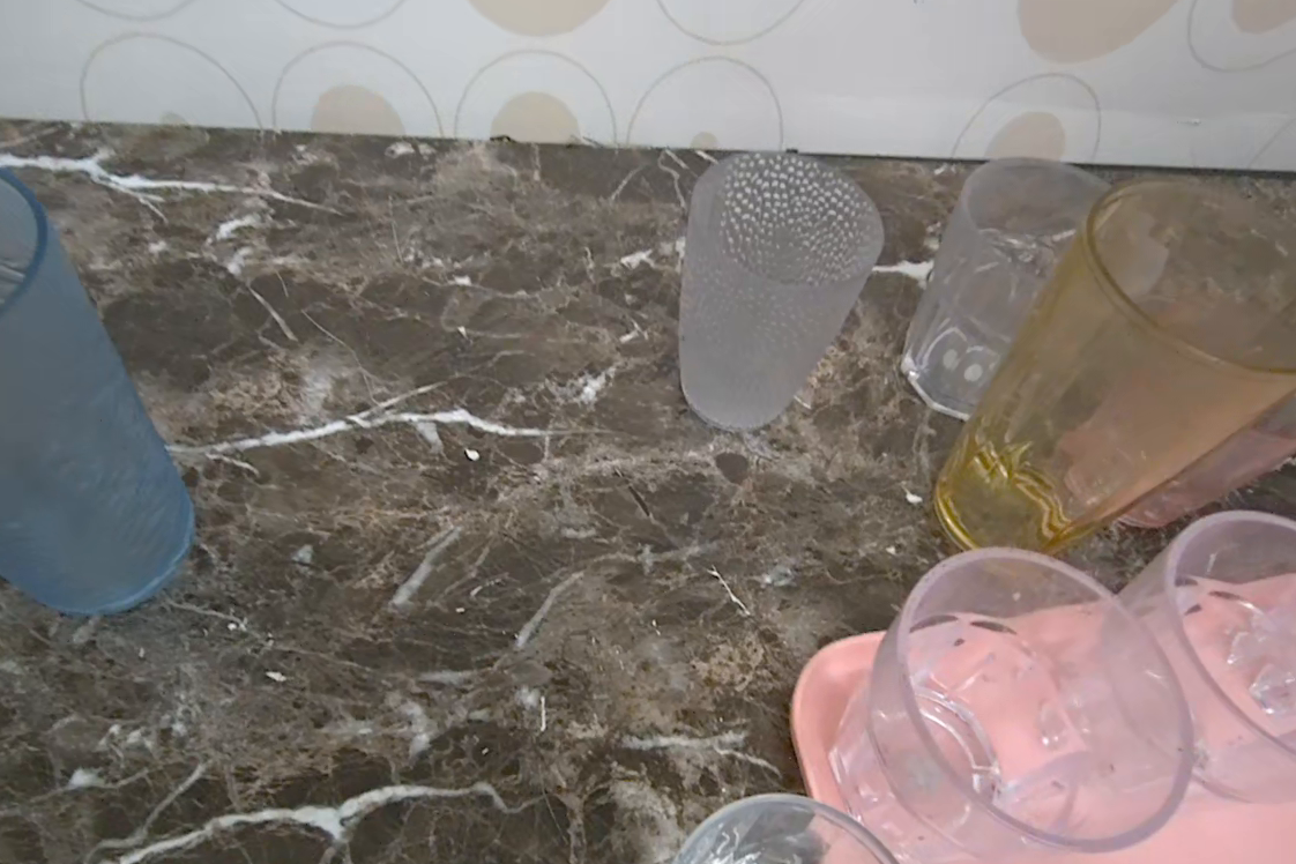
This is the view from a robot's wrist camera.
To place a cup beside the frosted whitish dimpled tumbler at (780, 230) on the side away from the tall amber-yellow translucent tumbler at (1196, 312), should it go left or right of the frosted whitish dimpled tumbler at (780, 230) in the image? left
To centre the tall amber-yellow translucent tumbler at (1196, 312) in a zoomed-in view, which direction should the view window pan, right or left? right
